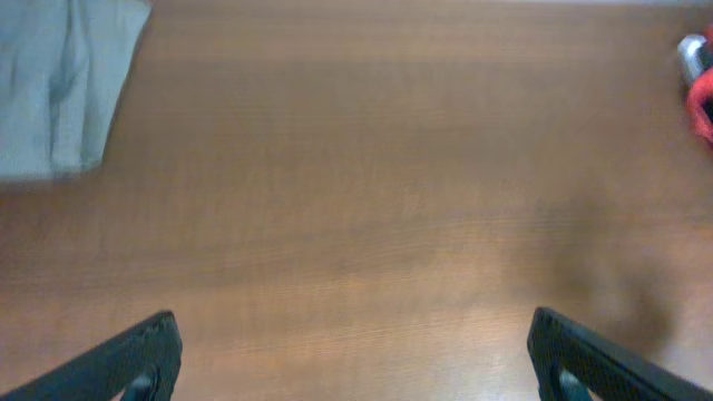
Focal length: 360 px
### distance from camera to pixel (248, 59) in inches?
Around 17.5 inches.

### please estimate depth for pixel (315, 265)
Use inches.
The camera is 14.5 inches from pixel (315, 265).

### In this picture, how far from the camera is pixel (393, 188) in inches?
Close to 16.2 inches.

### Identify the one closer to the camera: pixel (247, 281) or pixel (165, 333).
I'd say pixel (165, 333).

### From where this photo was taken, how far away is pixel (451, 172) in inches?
Close to 17.0 inches.

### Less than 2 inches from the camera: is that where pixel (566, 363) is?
No.

